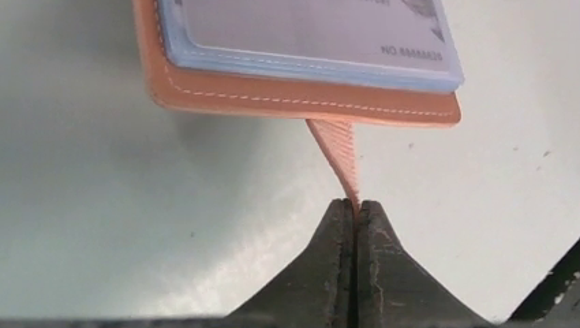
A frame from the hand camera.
[request] For this image, determine the depth of the surface at [253, 153].
A: 30 cm
B: 18 cm
[reply] B
[request] How much farther into the scene does the surface at [545, 10] lie than the surface at [137, 239]?
A: 23 cm
B: 15 cm
C: 10 cm
D: 6 cm
[reply] C
[request] Which would the camera see as farther away: the surface at [367, 234] or the surface at [506, 291]?
A: the surface at [506, 291]
B: the surface at [367, 234]
[reply] A
